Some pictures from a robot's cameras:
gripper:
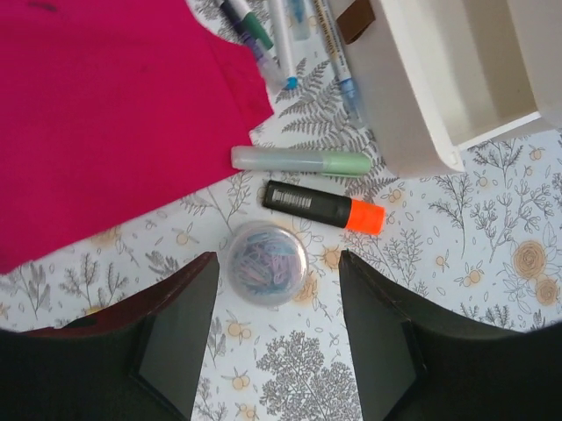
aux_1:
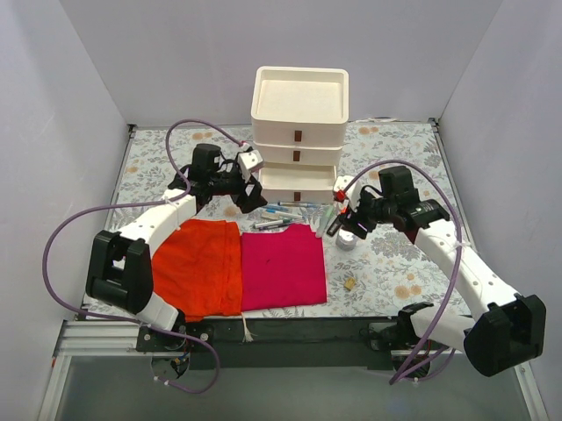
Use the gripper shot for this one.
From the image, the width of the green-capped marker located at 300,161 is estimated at 20 mm.
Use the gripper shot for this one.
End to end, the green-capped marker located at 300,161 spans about 118 mm.
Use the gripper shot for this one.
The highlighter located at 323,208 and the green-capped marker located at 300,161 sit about 45 mm from each other.
